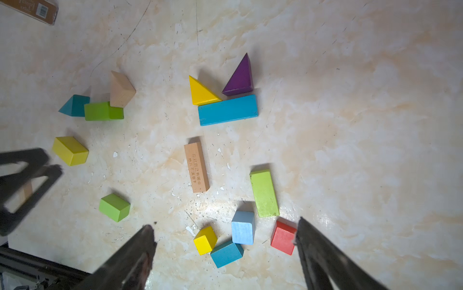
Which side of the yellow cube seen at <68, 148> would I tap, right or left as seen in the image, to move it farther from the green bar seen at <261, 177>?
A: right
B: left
A
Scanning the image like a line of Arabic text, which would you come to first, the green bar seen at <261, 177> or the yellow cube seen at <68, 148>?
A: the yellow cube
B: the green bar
B
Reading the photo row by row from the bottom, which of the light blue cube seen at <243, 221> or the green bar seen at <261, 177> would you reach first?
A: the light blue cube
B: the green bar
A
